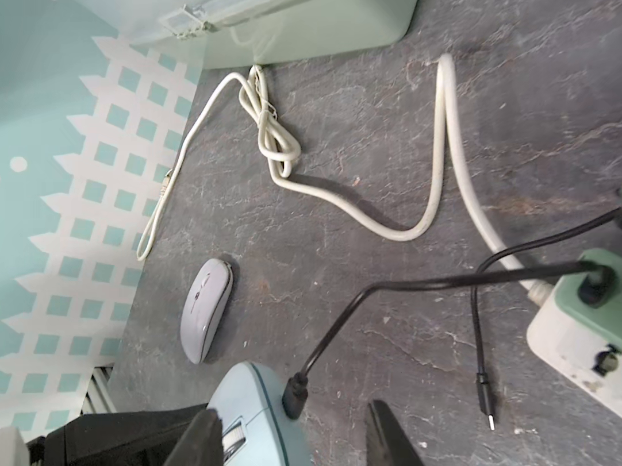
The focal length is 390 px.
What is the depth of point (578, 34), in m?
0.235
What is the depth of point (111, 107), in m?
0.624
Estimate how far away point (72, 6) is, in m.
0.572
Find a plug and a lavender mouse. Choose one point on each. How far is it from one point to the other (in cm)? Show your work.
Plug: pixel (294, 396), depth ~ 14.7 cm
Lavender mouse: pixel (207, 305), depth ~ 42.3 cm
Gap in the image plane ~ 9.5 cm
Depth gap = 42.3 - 14.7 = 27.6 cm
Distance = sqrt(gap in the image plane**2 + depth gap**2) = sqrt(9.5**2 + 27.6**2) = 29.2 cm
